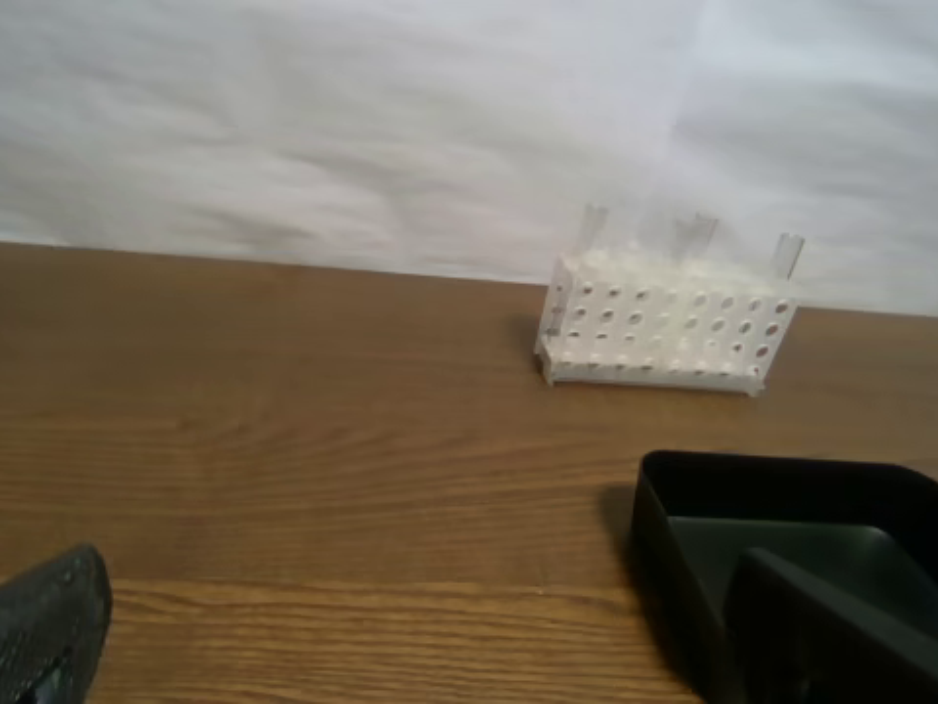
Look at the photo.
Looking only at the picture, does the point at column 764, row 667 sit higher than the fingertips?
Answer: no
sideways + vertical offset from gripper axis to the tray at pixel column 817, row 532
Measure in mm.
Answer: 233 millimetres right, then 186 millimetres down
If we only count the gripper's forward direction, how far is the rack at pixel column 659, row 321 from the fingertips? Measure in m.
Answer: 0.370 metres
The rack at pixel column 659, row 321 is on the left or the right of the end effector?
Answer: right
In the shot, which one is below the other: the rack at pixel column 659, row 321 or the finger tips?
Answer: the finger tips
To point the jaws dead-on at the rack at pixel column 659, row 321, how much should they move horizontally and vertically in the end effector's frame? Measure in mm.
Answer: 174 millimetres right, then 114 millimetres down
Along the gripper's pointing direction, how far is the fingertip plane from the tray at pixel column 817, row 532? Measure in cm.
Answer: 22.3 centimetres
